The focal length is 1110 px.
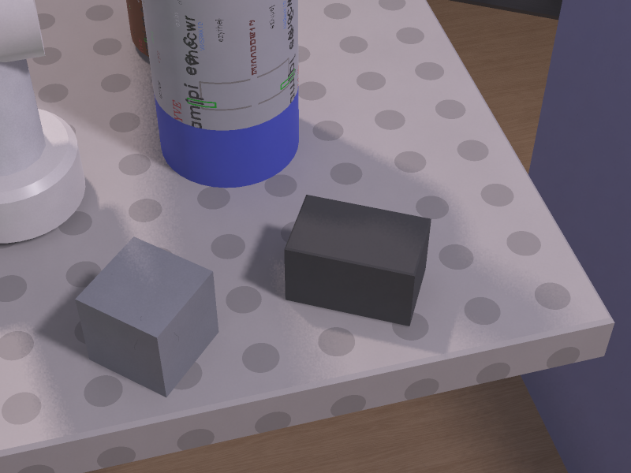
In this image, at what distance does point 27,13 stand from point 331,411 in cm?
22.4

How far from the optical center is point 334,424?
62.27 inches

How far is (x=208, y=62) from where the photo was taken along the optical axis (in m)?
0.53

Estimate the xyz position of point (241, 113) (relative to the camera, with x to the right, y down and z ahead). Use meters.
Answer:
(-0.037, -0.061, 0.551)

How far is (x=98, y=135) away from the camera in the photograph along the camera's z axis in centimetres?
61.4

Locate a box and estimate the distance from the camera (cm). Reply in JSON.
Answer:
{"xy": [356, 259], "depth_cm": 50.0}

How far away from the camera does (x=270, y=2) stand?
0.51 metres

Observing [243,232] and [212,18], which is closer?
[212,18]

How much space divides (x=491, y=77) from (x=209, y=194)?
1.62 m

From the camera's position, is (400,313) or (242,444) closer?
(400,313)

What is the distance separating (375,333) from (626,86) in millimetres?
734

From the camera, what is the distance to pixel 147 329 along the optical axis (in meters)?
0.47

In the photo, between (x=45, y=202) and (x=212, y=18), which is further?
(x=45, y=202)

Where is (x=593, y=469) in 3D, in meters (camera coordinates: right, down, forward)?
(0.361, 0.302, 1.439)

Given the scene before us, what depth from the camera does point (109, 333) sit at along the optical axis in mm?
481

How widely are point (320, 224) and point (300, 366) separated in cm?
6.6

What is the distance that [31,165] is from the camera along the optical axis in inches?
21.47

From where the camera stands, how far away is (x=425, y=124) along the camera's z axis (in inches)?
24.46
